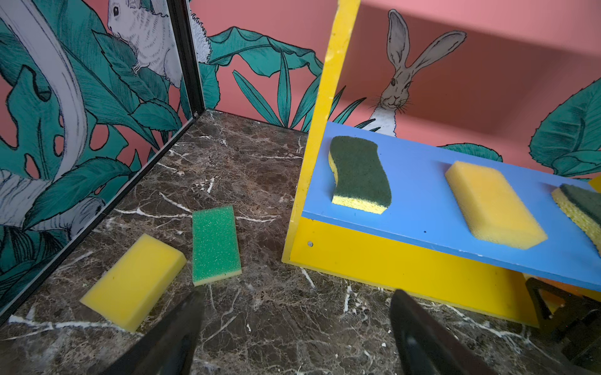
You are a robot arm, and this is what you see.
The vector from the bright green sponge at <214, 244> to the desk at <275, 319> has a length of 14 centimeters.
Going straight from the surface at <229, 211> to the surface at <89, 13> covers 36 centimeters.
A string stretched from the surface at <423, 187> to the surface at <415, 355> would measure 27 centimeters.
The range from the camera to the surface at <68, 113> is 32 centimeters.
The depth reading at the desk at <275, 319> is 30 centimeters.
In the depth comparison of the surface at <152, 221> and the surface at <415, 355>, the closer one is the surface at <415, 355>.
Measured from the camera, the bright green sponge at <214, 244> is 34 centimeters away.
